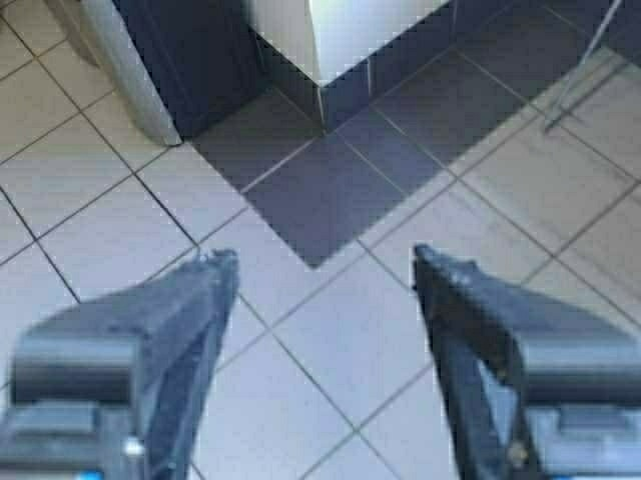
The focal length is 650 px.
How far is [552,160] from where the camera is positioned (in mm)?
1428

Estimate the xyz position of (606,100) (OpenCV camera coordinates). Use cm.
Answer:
(59.5, -28.1, 149.1)

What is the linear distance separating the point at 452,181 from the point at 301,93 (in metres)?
0.399

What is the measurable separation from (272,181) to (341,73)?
288 millimetres

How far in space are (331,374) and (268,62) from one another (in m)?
0.745

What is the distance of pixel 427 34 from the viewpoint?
1504mm

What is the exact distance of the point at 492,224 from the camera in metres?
1.369

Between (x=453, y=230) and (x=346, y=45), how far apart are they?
448mm

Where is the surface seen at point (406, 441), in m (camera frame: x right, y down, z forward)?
(0.105, 0.404, 1.182)

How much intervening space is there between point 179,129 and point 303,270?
46.7 centimetres

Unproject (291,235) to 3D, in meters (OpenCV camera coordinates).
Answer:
(-0.123, 0.030, 1.404)

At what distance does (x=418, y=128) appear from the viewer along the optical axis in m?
1.503

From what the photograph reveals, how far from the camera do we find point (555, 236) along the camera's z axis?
1343mm

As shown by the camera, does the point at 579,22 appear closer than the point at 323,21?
No

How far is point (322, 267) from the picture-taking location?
136.2 cm

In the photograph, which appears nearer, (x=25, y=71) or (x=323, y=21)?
(x=323, y=21)

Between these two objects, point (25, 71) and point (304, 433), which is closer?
point (304, 433)

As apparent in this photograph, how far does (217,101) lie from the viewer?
152.7 centimetres

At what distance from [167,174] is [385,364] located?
2.251ft

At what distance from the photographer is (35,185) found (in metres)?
1.560

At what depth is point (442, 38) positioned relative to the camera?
1556mm
